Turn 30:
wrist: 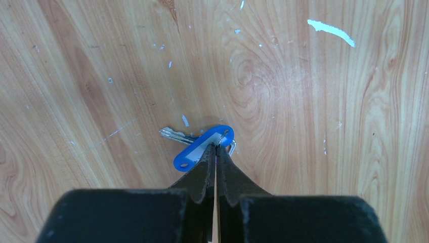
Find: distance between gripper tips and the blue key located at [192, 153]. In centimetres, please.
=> 1.7
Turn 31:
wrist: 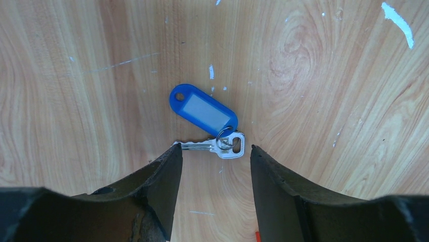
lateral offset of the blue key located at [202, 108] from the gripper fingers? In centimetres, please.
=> 0.8 left
